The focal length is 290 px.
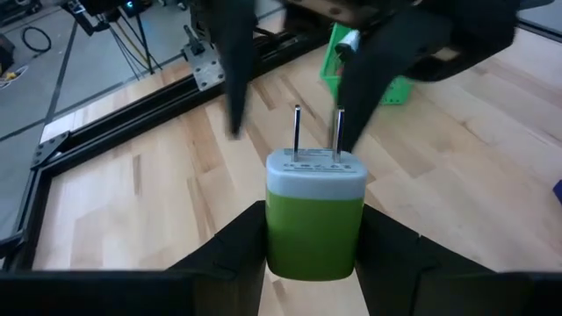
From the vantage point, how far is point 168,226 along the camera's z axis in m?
0.34

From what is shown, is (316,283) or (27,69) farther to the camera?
(27,69)

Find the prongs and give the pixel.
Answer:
(296, 133)

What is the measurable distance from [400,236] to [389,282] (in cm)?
1.2

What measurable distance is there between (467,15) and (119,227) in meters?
0.40

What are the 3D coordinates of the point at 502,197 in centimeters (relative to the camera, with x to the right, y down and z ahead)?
(20.3, 3.4, 26.1)

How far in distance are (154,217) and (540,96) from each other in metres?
0.47

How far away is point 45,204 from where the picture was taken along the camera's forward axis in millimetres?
417

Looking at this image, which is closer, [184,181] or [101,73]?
[184,181]

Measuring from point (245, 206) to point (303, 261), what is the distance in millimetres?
252

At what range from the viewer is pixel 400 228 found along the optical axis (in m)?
0.08

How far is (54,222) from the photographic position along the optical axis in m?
0.39

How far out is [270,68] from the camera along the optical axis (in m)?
0.49

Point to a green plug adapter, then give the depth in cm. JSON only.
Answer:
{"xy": [315, 220], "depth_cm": 7.9}

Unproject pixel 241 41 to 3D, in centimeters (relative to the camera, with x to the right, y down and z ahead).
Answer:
(-1.7, -4.8, 11.4)

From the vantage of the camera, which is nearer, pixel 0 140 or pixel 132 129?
pixel 132 129

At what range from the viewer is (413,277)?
61mm

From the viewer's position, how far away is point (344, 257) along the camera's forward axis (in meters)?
0.08

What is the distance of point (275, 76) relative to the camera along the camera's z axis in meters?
0.47
